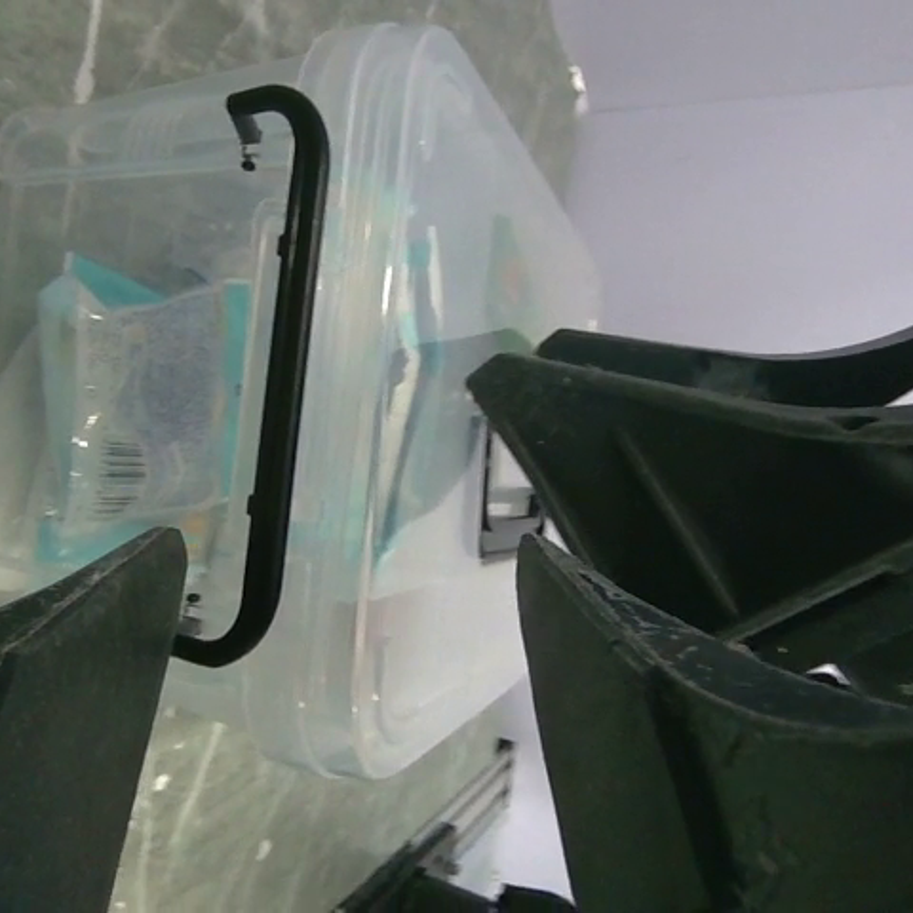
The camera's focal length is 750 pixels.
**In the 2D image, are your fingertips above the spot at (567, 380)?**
No.

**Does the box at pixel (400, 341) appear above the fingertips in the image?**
Yes.

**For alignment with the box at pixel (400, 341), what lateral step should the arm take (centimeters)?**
Right 0.3 centimeters.

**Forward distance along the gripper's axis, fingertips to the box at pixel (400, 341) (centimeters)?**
4.5 centimeters.

